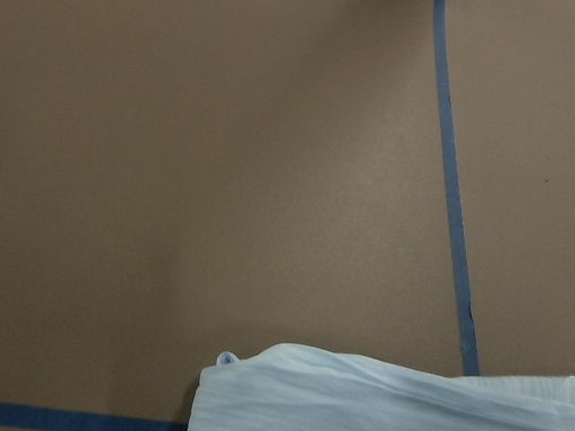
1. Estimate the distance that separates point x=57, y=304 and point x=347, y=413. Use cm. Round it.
Roughly 16cm in a straight line.
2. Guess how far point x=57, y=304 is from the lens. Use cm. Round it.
About 26cm from the camera.
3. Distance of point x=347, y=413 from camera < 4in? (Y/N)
N
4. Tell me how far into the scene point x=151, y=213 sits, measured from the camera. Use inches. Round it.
It's 12in away.
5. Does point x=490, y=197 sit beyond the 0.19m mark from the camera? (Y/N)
Y
